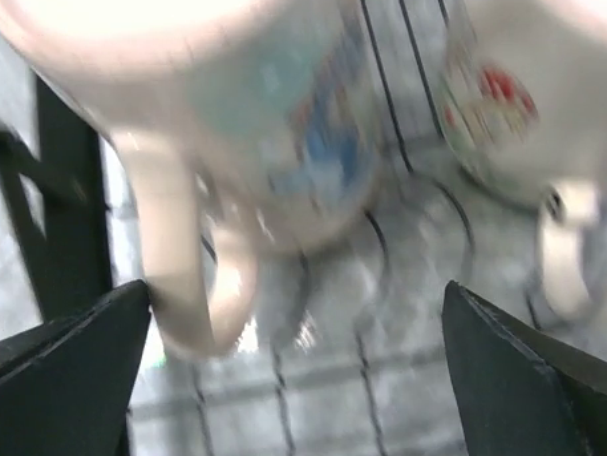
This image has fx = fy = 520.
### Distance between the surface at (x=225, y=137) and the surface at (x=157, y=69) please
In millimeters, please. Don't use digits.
Twenty-seven millimetres

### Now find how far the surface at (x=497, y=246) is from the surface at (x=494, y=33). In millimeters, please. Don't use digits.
One hundred twenty millimetres

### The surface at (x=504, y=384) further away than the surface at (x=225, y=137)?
No

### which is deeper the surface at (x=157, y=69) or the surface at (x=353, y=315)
The surface at (x=353, y=315)

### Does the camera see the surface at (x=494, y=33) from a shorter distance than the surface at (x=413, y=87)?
Yes

